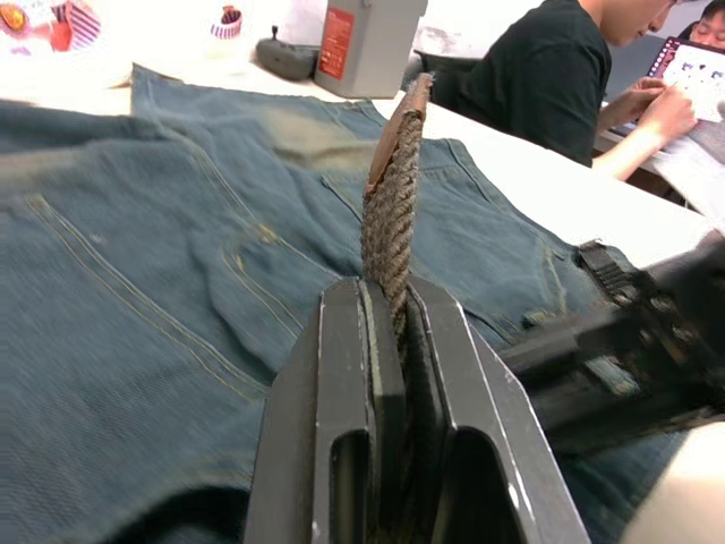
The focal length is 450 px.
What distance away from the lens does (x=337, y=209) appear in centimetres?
31.7

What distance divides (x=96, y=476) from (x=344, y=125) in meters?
0.431

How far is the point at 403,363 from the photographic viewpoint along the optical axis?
2.80 inches

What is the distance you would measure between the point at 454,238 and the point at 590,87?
2.409 ft

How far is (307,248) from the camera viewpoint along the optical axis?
10.21 inches

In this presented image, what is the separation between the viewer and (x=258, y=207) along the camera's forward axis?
0.928 ft

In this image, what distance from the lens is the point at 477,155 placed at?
54.0cm

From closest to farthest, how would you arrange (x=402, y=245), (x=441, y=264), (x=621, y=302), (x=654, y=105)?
(x=402, y=245) → (x=621, y=302) → (x=441, y=264) → (x=654, y=105)

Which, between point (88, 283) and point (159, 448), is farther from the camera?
point (88, 283)

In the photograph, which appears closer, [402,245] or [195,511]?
[402,245]

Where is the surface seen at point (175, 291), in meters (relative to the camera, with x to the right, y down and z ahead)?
(-0.087, 0.010, 0.209)

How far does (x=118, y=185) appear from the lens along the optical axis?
0.843 feet

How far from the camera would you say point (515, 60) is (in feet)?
2.854

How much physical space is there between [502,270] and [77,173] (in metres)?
0.269

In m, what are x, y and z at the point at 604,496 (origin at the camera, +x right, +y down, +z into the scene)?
(0.093, 0.086, 0.167)

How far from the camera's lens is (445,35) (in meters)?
1.016

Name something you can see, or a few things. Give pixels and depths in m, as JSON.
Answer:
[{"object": "braided belt", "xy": [390, 215], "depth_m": 0.091}, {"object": "person", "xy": [543, 79], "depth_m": 0.842}]

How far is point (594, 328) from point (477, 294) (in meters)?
0.114
